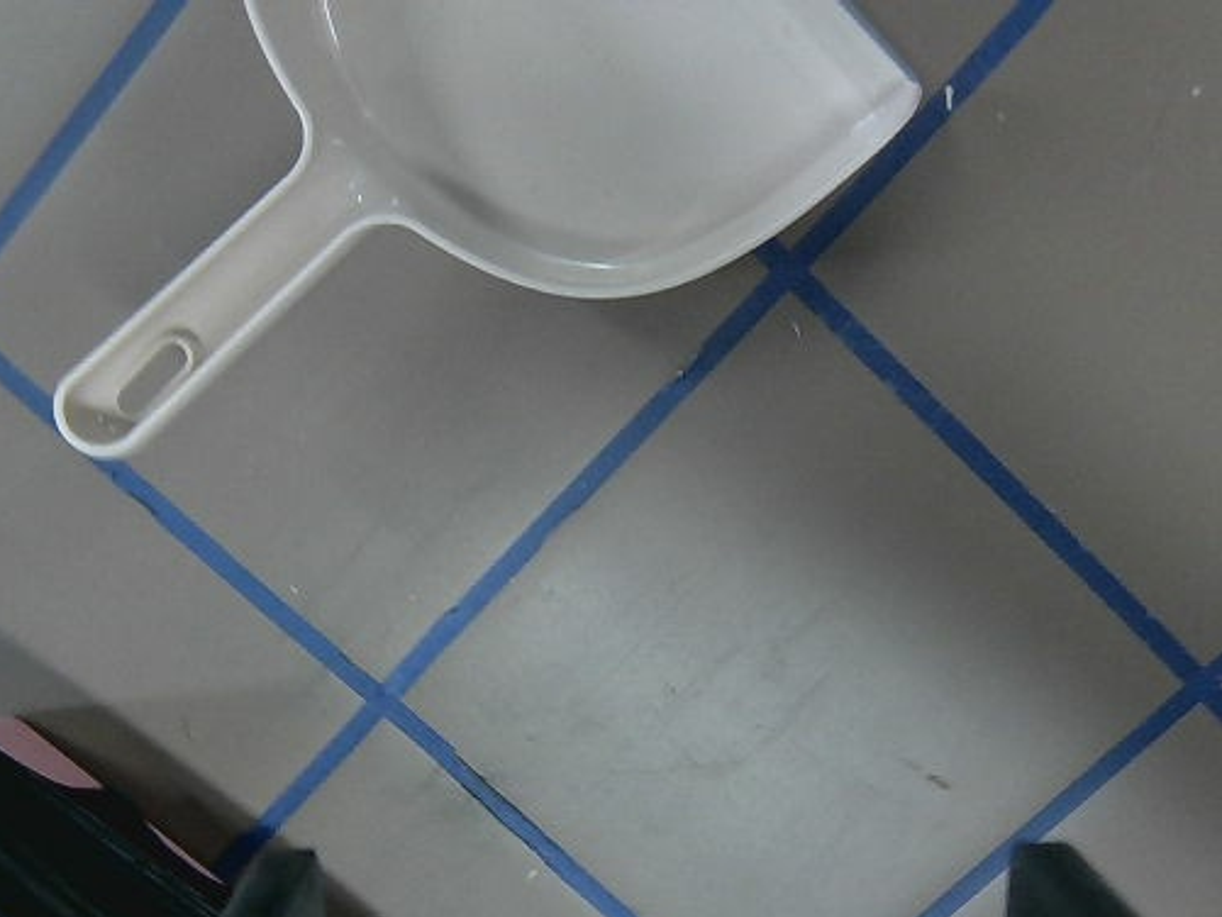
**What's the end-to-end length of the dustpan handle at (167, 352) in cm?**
Approximately 13.2 cm.

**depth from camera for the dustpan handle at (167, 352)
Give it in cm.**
Approximately 38.0 cm.

